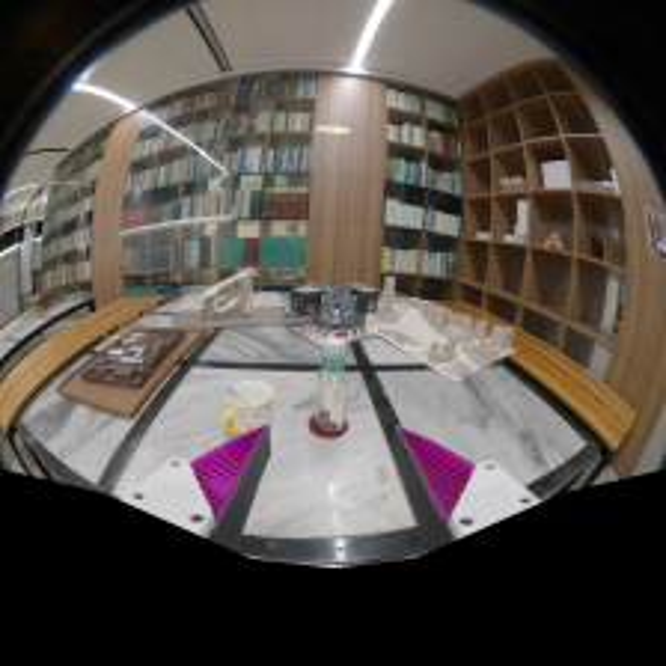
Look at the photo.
How far do you reckon pixel (492, 388) is from pixel (176, 162)?
1) 175 cm
2) 326 cm

2)

Compute the depth of pixel (343, 179) in camera coordinates.
1) 224 cm
2) 354 cm

1)

How much distance separates the camera from pixel (298, 396)?
1) 43 cm
2) 66 cm
3) 29 cm

2)

Between pixel (176, 162) and pixel (447, 170), which is nearer the lens?
1) pixel (176, 162)
2) pixel (447, 170)

1)

what depth is pixel (114, 295) at
1) 107 cm
2) 157 cm
3) 231 cm
4) 340 cm

3)

How far apart, point to point, are pixel (447, 170) and pixel (298, 396)?
1) 325 cm
2) 199 cm

1)

How far off is pixel (447, 209) from pixel (343, 179)?
1) 629 cm
2) 135 cm
3) 292 cm
4) 1358 cm

2)

Identify the one closer to the camera: pixel (447, 209) or pixel (492, 388).
1) pixel (492, 388)
2) pixel (447, 209)

1)

